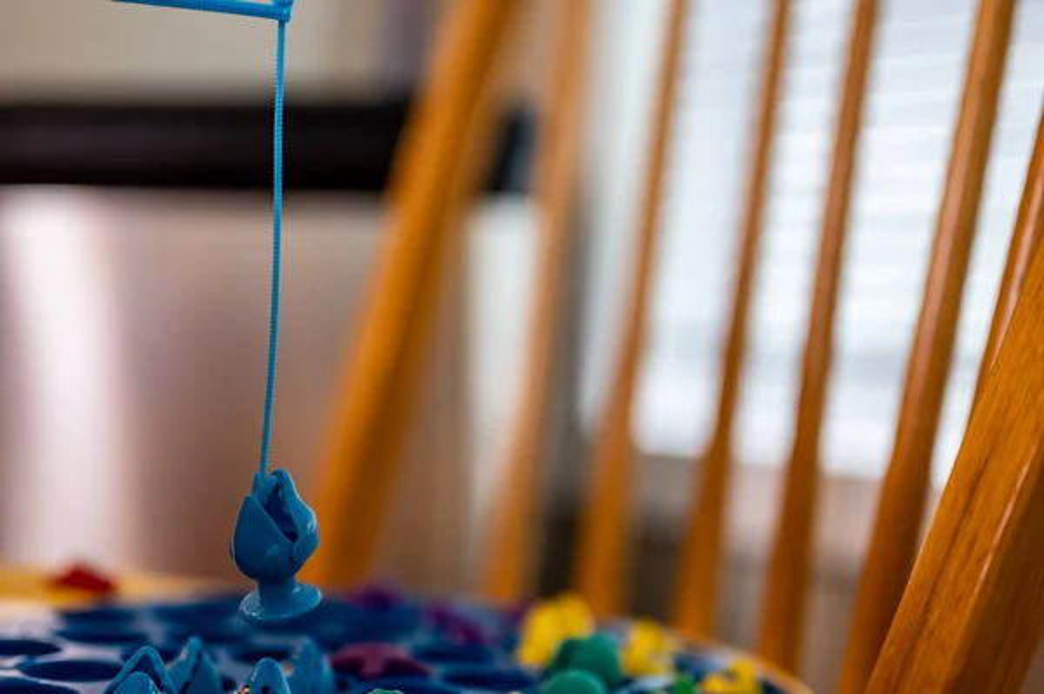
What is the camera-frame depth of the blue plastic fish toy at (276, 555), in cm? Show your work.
Edge pixels: (274, 469), (279, 621)
Physical span parallel to the image plane ≈ 3.6 cm
Apparent span = √((279 - 274)² + (621 - 469)²) = 152 px
Focal length ≈ 2500 px
Distance = focal length × physical span / apparent span = 2500 × 3.6 / 152 = 59.2 cm
